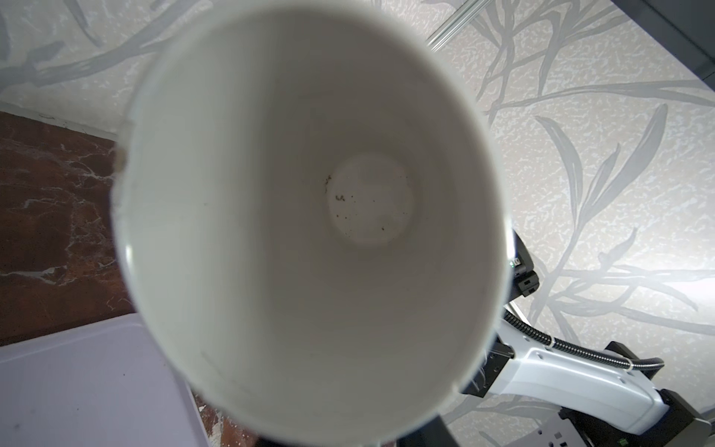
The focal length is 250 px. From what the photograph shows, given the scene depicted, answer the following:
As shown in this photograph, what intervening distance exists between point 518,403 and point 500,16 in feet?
3.11

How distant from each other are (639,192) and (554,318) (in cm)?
32.8

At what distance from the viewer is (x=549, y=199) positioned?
0.63 m

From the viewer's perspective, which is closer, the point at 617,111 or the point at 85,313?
the point at 85,313

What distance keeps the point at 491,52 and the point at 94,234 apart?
35.75 inches

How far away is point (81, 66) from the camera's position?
0.36 m

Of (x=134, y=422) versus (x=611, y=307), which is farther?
(x=611, y=307)

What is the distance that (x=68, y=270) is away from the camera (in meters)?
0.28

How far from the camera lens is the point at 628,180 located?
573 mm

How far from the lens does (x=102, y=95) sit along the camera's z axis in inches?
15.58

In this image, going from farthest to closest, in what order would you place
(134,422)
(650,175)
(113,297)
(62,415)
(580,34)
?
1. (580,34)
2. (650,175)
3. (113,297)
4. (134,422)
5. (62,415)

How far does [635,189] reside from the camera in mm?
569

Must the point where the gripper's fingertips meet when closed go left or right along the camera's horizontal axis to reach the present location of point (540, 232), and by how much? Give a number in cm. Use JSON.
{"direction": "right", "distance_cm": 46.7}

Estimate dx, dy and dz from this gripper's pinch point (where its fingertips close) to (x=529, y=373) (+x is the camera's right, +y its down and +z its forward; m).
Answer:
(0.172, 0.089, 0.153)

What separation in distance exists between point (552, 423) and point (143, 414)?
0.50 metres

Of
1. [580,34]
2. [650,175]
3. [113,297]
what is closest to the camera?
[113,297]

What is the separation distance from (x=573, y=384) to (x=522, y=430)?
54.3 cm

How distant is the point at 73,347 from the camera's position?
0.815ft

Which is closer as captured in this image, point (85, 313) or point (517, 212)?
point (85, 313)

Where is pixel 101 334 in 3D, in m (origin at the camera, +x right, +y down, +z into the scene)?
(-0.274, 0.113, 0.270)

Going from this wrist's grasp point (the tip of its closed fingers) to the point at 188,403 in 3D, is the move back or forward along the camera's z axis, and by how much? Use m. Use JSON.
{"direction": "forward", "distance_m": 0.199}

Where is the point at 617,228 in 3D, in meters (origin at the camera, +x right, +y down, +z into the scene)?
(0.604, 0.012, 0.579)

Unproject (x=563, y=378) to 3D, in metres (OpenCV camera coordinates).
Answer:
(0.208, 0.147, 0.252)

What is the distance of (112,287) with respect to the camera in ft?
0.99

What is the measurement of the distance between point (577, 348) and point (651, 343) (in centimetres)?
50.6

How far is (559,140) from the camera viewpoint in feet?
2.05

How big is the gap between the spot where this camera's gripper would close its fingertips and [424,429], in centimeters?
4.3
